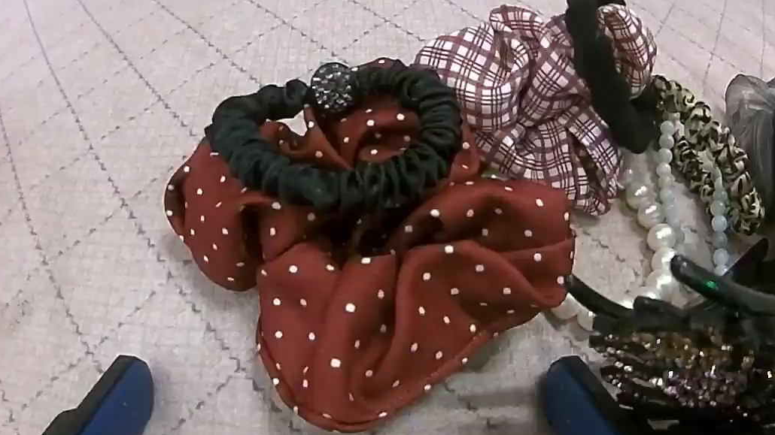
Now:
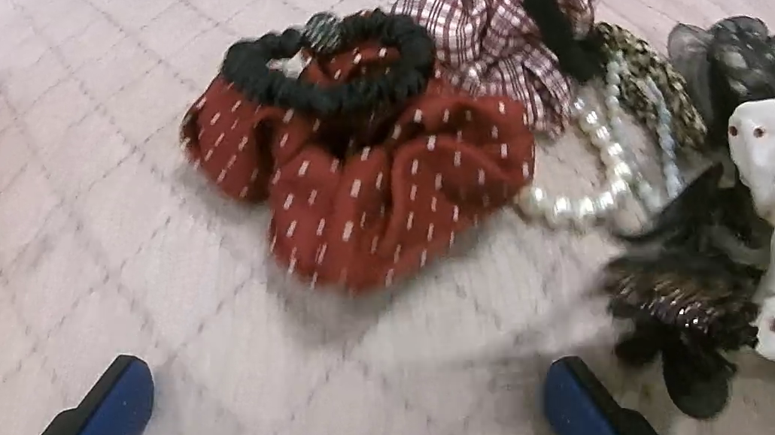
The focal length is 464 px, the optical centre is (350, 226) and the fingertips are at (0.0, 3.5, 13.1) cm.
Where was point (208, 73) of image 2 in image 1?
[205, 121]
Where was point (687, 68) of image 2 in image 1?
[747, 130]
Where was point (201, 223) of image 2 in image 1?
[186, 301]
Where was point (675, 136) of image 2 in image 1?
[729, 218]
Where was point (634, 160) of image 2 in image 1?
[683, 242]
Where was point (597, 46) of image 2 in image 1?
[651, 104]
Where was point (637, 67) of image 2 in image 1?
[696, 136]
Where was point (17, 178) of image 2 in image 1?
[5, 222]
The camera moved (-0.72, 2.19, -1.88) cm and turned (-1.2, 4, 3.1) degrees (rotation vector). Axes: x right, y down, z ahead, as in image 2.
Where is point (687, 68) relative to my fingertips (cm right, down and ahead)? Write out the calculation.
Match in image 1: (747, 130)
Lens distortion: too large to triangulate
Depth by eye ~ 14.8 cm
Right of the camera ~ 14.1 cm
Down from the camera ~ -6.6 cm
Offset = (right, down, depth) - fingertips = (14.1, -6.6, 14.8) - (0.0, 3.5, 13.1) = (14.1, -10.1, 1.7) cm
Would the fingertips close on that exact spot? no
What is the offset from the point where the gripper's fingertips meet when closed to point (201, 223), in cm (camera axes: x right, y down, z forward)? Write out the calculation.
Match in image 1: (186, 301)
Lens distortion: small
Without the rotation = (186, 301) rotated by (1.2, -4, -3.1) degrees = (153, 303)
Disparity in y = 303 - 223 = 80 px
Pixels from centre = 303 - 226 = 77 px
Depth = (focal length * move down - pixels from centre * move ahead) / disparity = (464 * 2.19 - 77 * (-1.88)) / 80 = (1016.16 - (-144.76)) / 80 = 1160.92 / 80 = 14.5 cm
Right of the camera = (x - centre x) * depth / focal length = (201 - 350) * 14.5 / 464 = -4.7 cm
Down from the camera = (y - centre y) * depth / focal length = (223 - 226) * 14.5 / 464 = -0.1 cm
Offset = (right, down, depth) - fingertips = (-4.7, -0.1, 14.5) - (0.0, 3.5, 13.1) = (-4.7, -3.6, 1.4) cm
Would the fingertips close on that exact spot? no
